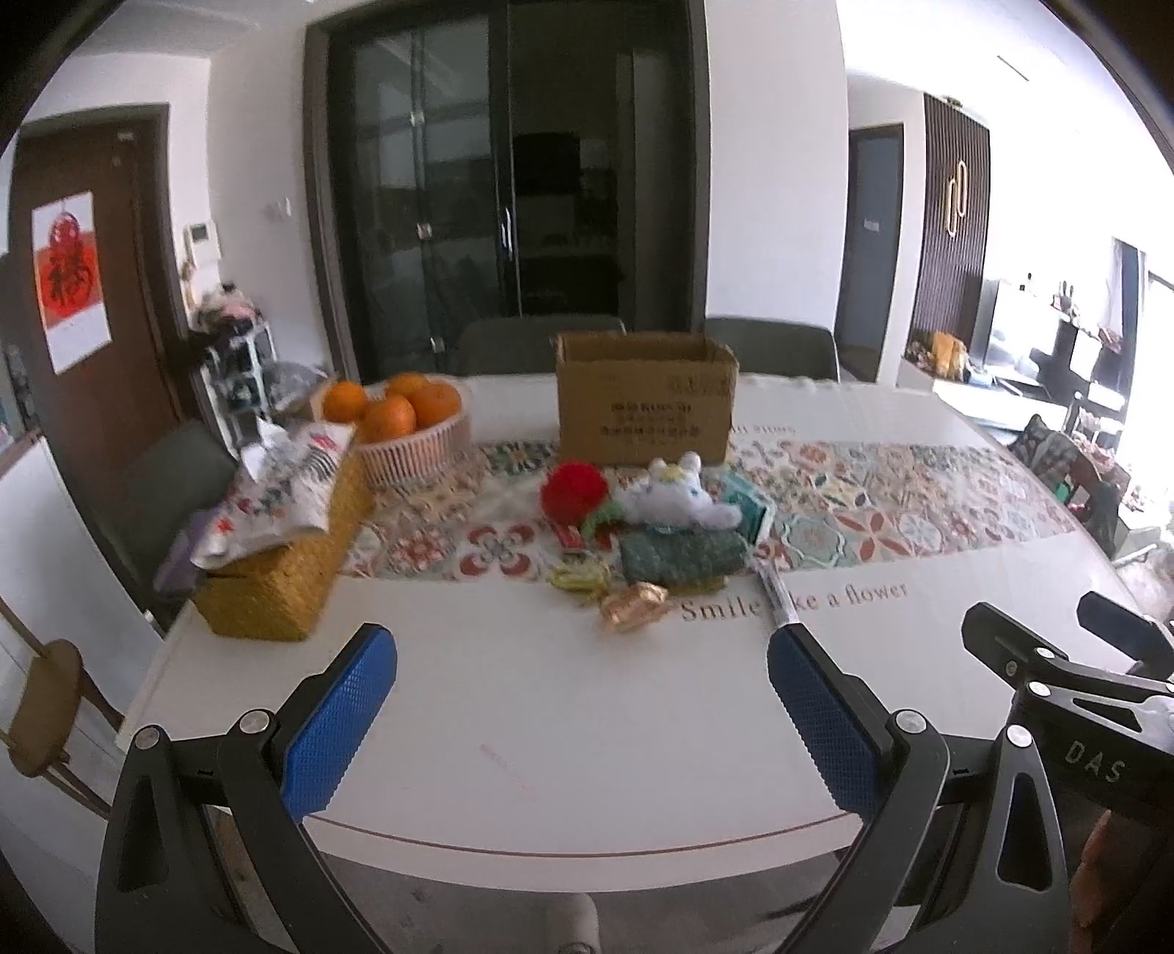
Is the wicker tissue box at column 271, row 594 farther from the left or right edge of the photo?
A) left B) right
B
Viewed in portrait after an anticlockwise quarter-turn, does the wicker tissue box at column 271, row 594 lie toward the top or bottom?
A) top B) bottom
B
